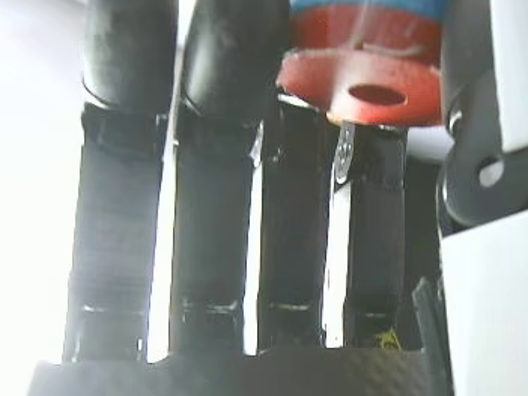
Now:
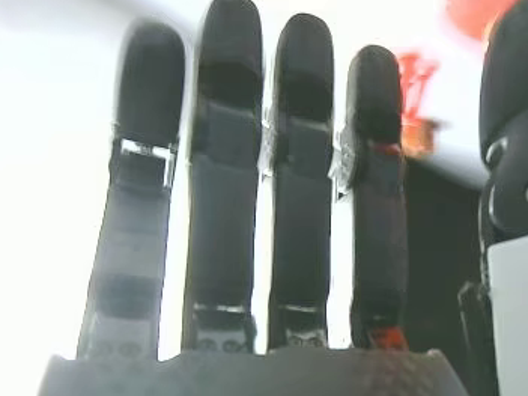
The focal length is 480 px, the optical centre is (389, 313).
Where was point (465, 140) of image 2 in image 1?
hidden
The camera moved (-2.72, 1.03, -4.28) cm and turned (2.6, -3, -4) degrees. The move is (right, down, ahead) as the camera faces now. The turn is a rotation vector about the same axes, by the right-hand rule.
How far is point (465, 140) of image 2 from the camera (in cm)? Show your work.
Same point in image 1: hidden, so can't triangulate
Depth by eye ≈ 46.0 cm
